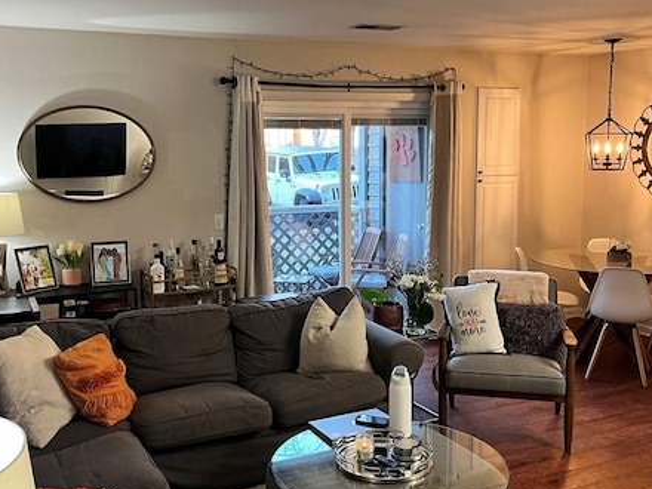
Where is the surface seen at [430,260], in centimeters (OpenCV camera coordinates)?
(92, 14, 629)

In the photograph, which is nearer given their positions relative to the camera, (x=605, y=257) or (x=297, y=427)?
(x=297, y=427)

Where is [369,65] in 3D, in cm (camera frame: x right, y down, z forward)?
(37, -151, 595)

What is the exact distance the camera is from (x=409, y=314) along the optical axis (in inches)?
181

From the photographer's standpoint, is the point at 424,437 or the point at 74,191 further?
the point at 74,191

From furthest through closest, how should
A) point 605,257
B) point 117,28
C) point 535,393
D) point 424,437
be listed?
1. point 605,257
2. point 117,28
3. point 535,393
4. point 424,437

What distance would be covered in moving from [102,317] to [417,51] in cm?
342

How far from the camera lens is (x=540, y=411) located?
4.57m

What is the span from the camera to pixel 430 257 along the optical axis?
20.6ft

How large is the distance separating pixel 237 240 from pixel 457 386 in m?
2.11

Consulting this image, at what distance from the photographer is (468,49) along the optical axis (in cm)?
623

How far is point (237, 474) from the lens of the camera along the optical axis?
3.43 metres

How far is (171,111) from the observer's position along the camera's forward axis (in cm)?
520

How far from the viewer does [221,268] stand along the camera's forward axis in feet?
17.1

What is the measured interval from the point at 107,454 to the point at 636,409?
11.3ft

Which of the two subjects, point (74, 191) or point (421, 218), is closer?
point (74, 191)

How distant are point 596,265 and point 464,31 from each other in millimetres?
2111

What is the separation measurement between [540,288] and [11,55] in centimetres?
378

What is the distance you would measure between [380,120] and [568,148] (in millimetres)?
2060

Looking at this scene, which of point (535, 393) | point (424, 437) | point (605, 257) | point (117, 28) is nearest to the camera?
point (424, 437)

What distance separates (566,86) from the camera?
22.3 feet

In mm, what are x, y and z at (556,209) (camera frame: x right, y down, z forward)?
(2261, -343, 6990)

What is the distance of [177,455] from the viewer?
3279 mm
